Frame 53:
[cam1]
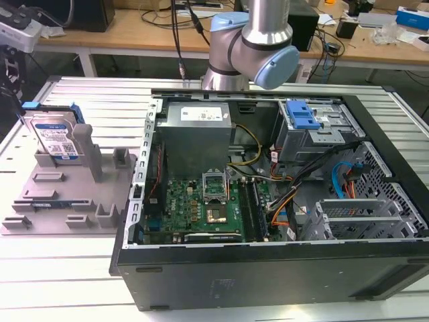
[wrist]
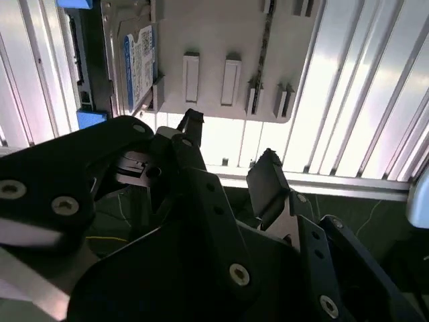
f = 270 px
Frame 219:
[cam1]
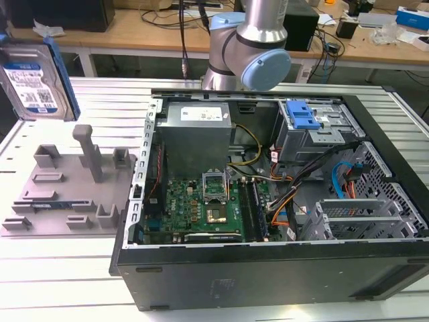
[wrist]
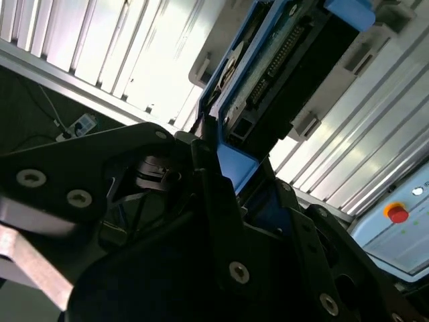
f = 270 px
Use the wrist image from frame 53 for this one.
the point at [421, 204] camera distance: 37 centimeters
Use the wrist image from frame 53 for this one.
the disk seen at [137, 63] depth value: 22 centimeters
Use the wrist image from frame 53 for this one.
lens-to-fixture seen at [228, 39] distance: 29 centimeters
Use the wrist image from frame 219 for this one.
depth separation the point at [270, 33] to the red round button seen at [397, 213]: 32 centimeters
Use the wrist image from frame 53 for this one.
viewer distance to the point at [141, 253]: 7 centimeters
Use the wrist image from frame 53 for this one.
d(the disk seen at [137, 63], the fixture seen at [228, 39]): 11 centimeters
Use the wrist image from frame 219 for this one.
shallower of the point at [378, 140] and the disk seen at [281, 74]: the disk seen at [281, 74]
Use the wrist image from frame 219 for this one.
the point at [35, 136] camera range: 132 centimeters
